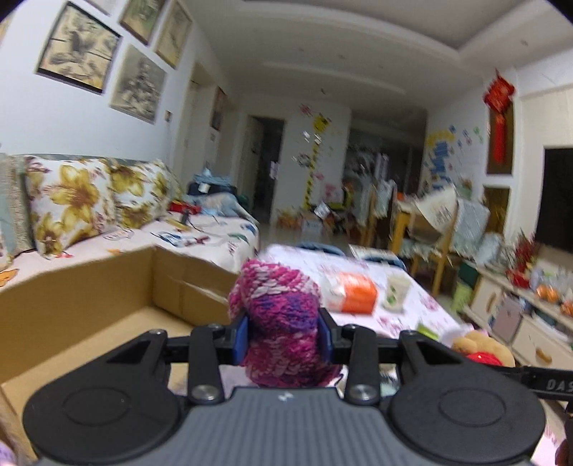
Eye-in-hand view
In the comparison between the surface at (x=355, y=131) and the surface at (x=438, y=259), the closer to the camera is the surface at (x=438, y=259).
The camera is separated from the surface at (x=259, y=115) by 3.64 m.
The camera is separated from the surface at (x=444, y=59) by 1.57 m.
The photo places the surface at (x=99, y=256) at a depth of 0.75 m.
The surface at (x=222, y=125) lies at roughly 3.28 m from the camera.
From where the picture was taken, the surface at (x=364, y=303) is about 0.53 m away.
